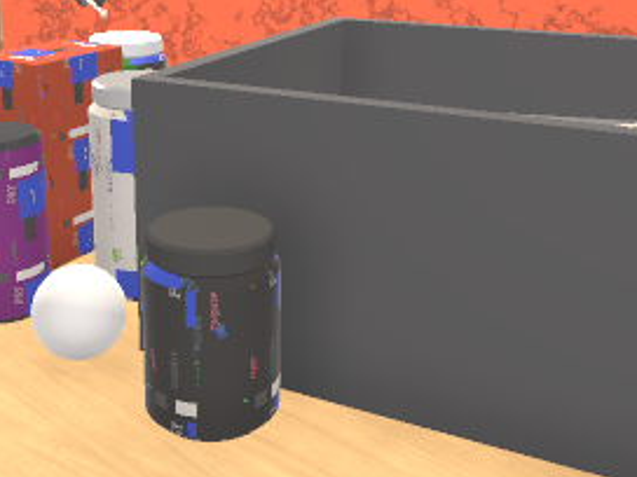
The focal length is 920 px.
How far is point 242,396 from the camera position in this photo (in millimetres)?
469

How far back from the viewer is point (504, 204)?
0.442 m

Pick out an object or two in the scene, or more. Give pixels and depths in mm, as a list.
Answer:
- jar (211, 321): 449 mm
- ball (78, 312): 520 mm

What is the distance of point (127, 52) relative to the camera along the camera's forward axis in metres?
0.779

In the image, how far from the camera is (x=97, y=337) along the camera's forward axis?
0.528 m

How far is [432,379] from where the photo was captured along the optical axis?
1.605 feet

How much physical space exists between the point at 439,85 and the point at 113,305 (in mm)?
335

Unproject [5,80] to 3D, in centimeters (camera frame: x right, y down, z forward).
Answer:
(-22.2, -11.2, 62.9)

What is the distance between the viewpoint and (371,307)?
0.490 metres

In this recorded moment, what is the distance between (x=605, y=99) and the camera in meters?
0.686

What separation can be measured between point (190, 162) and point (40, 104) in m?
0.179

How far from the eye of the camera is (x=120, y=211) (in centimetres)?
60.1

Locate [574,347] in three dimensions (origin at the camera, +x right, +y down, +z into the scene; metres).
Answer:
(0.120, 0.050, 0.452)
